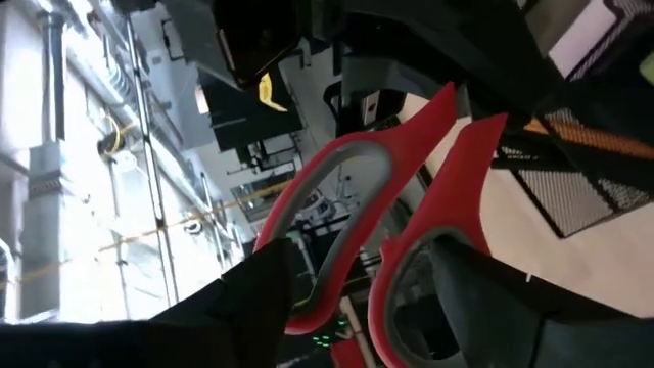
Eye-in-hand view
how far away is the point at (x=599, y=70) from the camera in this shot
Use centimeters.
26.3 cm
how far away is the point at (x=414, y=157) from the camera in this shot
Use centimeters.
11.4 cm
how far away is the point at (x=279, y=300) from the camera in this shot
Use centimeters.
8.7 cm
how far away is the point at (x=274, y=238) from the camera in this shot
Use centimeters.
10.5 cm
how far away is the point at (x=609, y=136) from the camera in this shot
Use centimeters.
24.3 cm
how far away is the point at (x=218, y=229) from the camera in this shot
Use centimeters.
460.3 cm
